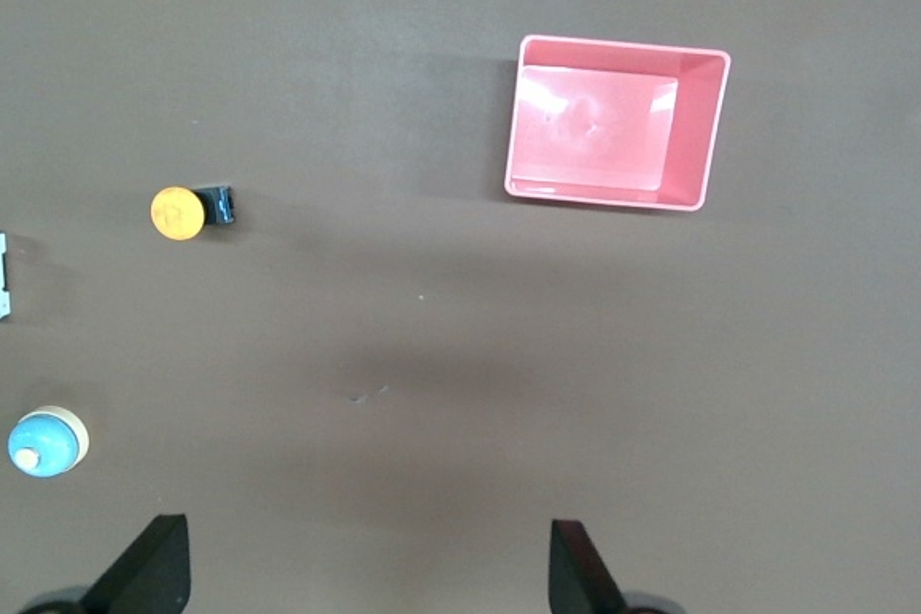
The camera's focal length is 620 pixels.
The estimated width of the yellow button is 3.9 cm.
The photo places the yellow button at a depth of 44.8 cm.
